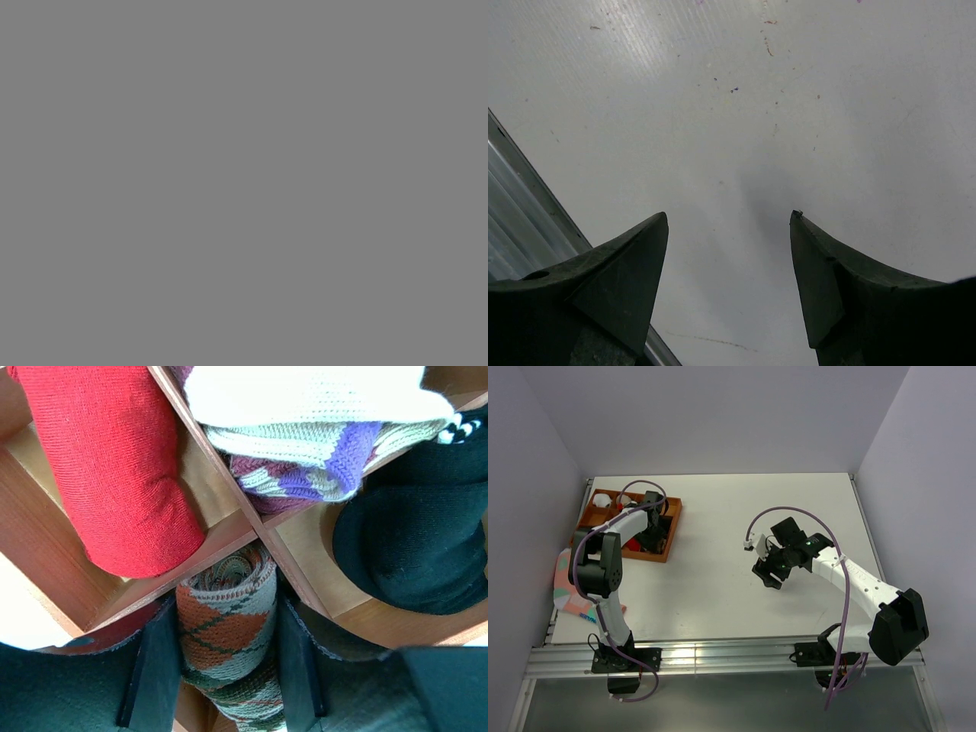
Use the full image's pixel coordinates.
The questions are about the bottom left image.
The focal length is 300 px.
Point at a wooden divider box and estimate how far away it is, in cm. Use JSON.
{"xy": [61, 572], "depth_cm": 12.8}
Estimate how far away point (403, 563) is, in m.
0.112
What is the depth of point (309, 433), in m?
0.077
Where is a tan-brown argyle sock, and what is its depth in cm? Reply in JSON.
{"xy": [227, 625], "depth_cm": 10.5}
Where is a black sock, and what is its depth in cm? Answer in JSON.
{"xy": [411, 541], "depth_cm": 10.5}
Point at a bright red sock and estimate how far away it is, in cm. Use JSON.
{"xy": [114, 465], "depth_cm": 9.6}
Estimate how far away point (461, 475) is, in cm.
8.6
